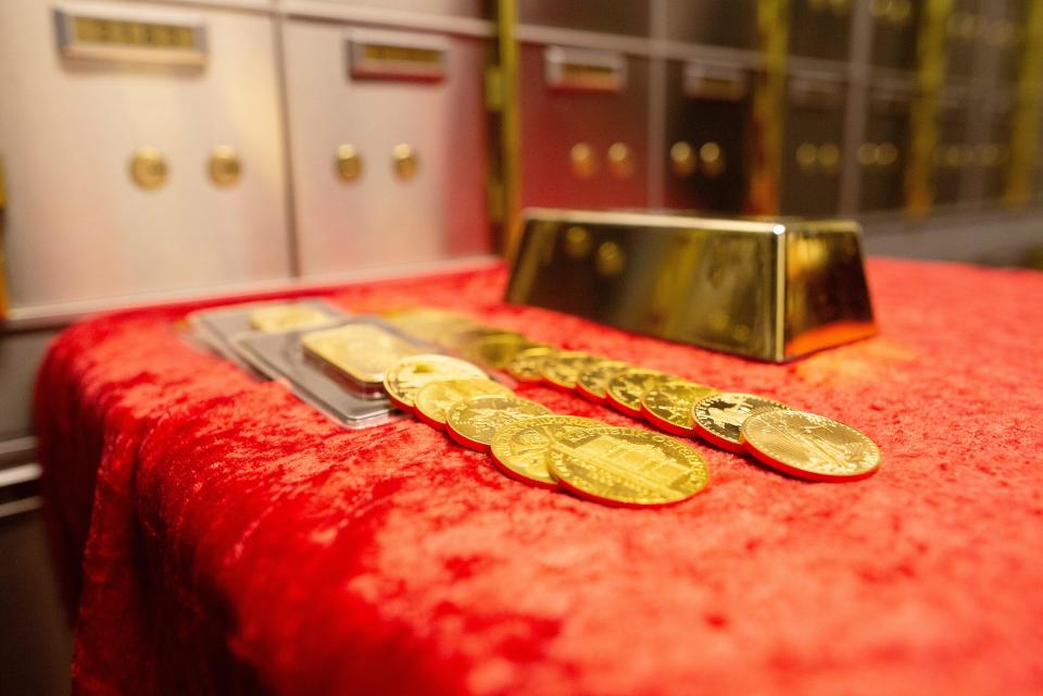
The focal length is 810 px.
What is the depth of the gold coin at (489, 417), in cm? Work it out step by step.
Opposite edges: (445, 428), (551, 411)
Real size ≈ 3.1 cm
Apparent size = sqrt((551 - 445)^2 + (428 - 411)^2) = 107 px
Depth = focal length * real size / apparent size = 810 * 3.1 / 107 = 23.5 cm
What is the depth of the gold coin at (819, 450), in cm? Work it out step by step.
Opposite edges: (740, 429), (880, 464)
Real size ≈ 3.8 cm
Apparent size = sqrt((880 - 740)^2 + (464 - 429)^2) = 144 px
Depth = focal length * real size / apparent size = 810 * 3.8 / 144 = 21.4 cm
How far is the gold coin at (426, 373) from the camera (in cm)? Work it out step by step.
Opposite edges: (393, 403), (479, 367)
Real size ≈ 3.1 cm
Apparent size = sqrt((479 - 393)^2 + (403 - 367)^2) = 93 px
Depth = focal length * real size / apparent size = 810 * 3.1 / 93 = 27.0 cm
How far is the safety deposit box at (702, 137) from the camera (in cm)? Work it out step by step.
Opposite edges: (709, 63), (704, 212)
Real size ≈ 13.7 cm
Apparent size = sqrt((709 - 704)^2 + (212 - 63)^2) = 149 px
Depth = focal length * real size / apparent size = 810 * 13.7 / 149 = 74.5 cm
